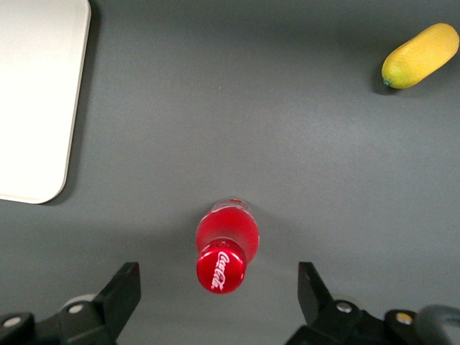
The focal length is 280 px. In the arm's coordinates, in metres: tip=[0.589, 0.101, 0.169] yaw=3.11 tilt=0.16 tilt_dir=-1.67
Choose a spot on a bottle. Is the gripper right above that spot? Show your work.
Bottle: at (223, 254)
Where the gripper would land: (216, 267)
Gap right in the picture ~ 0.005 m
Gap up in the picture ~ 0.009 m
Picture right, in the arm's axes = (cos(yaw), sin(yaw)) = (cos(3.11), sin(3.11)) = (-1.000, 0.032)
Picture up, in the arm's axes = (-sin(yaw), cos(yaw)) = (-0.032, -1.000)
Move = gap right * picture right + gap up * picture up = 0.005 * (-1.000, 0.032) + 0.009 * (-0.032, -1.000) = (-0.005, -0.009) m
Goal = tip + move = (0.589, 0.101) + (-0.005, -0.009) = (0.584, 0.092) m
Distance to move = sqrt((-0.005)**2 + (-0.009)**2) = 0.010 m
Lined up (within 0.02 m)? 0.010 < 0.02, so yes
